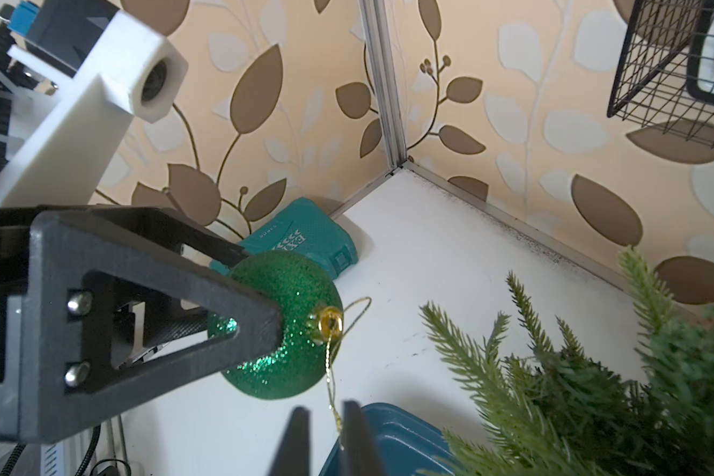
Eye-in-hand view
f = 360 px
- TCP advance needed to reach the glittery green bauble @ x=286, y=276 (metres): 0.052
- the glittery green bauble vert. offset from the tool axis, wrist cam (metres; use signs: + is up): 0.009
